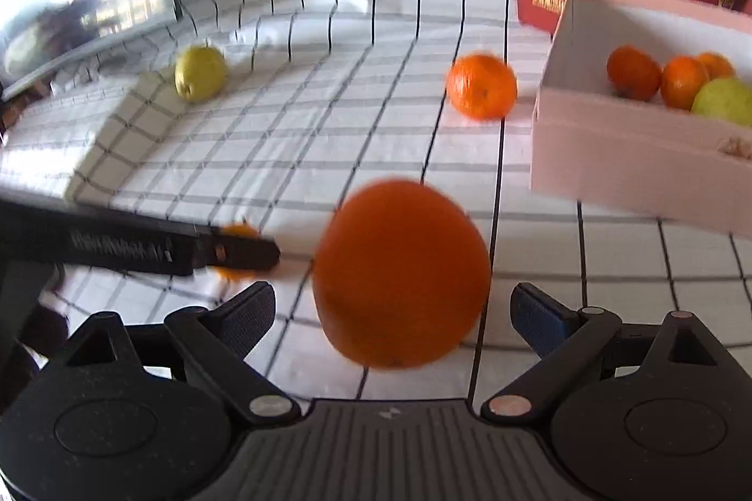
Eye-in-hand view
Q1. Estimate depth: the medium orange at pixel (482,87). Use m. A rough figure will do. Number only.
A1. 0.26

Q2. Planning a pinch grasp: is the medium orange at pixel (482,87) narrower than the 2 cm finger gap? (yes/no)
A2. no

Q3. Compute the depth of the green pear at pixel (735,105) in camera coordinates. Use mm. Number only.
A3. 168

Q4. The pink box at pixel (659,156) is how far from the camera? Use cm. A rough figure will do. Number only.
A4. 17

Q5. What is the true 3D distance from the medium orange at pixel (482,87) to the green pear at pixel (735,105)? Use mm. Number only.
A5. 167

